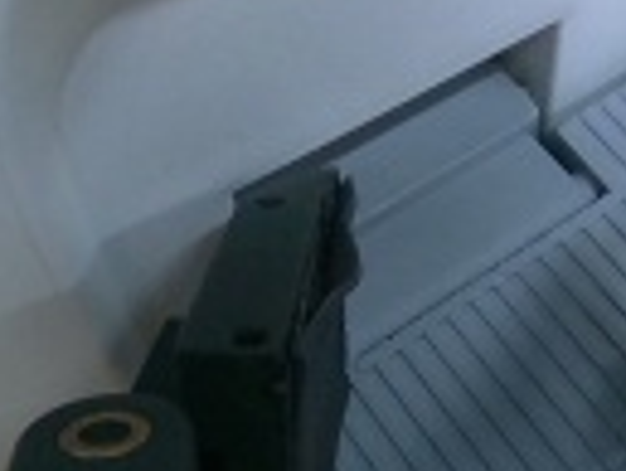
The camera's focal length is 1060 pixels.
**Which of pixel (31, 177) and pixel (555, 216) is at the greater distance from the camera?**
Pixel (555, 216)

**Which of pixel (594, 182) and pixel (269, 454) is at the greater distance from the camera?**
Pixel (594, 182)

**How much distance lies between pixel (162, 16) and pixel (269, 454), point to point?**
3.4 cm

**What's the camera's distance to pixel (342, 41)?**
9.6 cm

**distance pixel (594, 182) and pixel (31, 177)**
6.0 cm

**Calculate the distance from pixel (342, 41) to pixel (555, 216).**
3.0 cm

